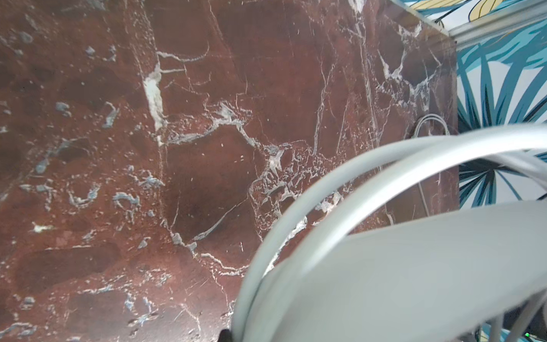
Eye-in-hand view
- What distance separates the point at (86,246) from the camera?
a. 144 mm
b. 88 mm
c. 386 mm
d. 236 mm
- a. 144 mm
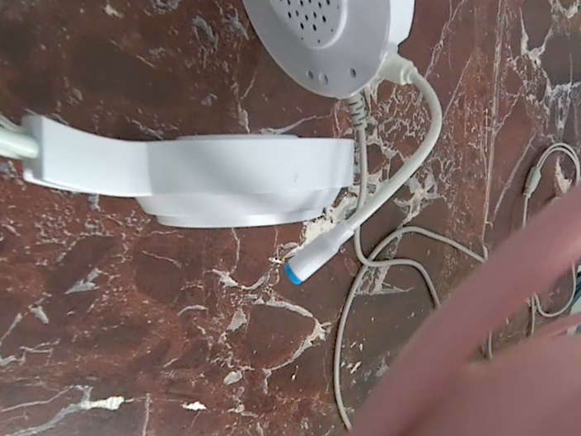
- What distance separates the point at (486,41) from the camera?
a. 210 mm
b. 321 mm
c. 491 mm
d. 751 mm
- c. 491 mm
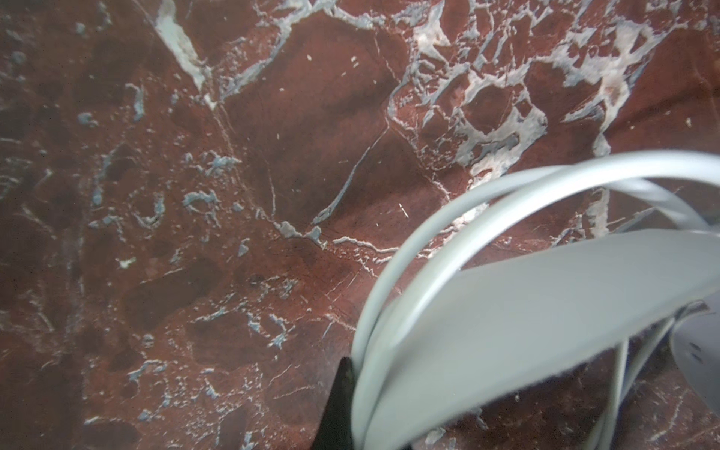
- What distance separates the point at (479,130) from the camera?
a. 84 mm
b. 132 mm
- b. 132 mm
